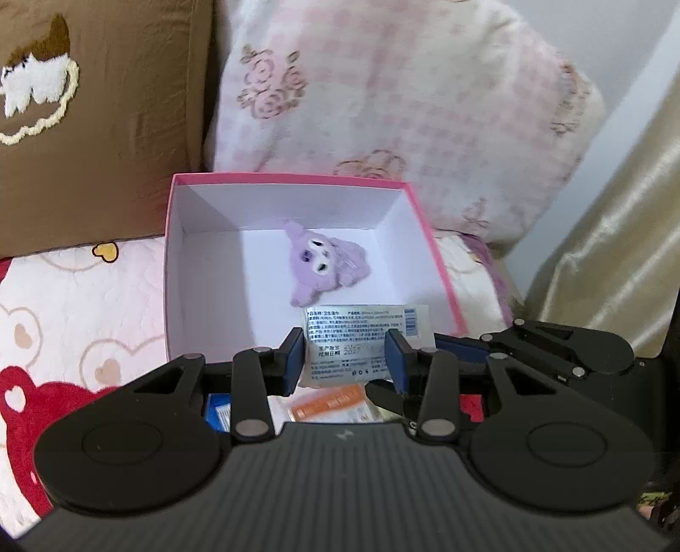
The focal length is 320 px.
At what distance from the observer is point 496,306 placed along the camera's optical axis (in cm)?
47.3

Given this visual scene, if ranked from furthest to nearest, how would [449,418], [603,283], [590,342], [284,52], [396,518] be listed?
[603,283] → [284,52] → [590,342] → [449,418] → [396,518]

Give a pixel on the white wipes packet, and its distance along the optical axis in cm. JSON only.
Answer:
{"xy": [353, 340], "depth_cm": 15.2}

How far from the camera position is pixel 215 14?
231 millimetres

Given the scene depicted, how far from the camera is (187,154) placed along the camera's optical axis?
299 mm

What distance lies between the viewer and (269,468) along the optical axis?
46 mm

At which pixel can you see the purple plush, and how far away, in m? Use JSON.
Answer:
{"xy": [323, 266], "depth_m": 0.382}

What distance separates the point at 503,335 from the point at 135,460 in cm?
19.5

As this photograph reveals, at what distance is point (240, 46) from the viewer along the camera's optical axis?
0.240 m

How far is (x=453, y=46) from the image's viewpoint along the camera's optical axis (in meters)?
0.267

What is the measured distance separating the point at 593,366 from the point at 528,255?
2.863 ft

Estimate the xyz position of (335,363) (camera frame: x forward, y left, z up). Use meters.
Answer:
(0.145, 0.004, -0.048)

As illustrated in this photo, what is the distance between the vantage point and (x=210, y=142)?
330mm

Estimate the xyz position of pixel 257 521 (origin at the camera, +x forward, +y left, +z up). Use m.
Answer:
(0.035, 0.013, -0.040)

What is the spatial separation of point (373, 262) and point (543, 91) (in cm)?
35.1

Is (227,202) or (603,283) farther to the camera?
(603,283)

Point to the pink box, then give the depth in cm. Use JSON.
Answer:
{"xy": [442, 272], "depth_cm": 34.6}

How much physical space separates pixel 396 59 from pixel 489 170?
23.4 cm

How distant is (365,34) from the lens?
24.3 centimetres

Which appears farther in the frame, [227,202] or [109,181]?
[227,202]
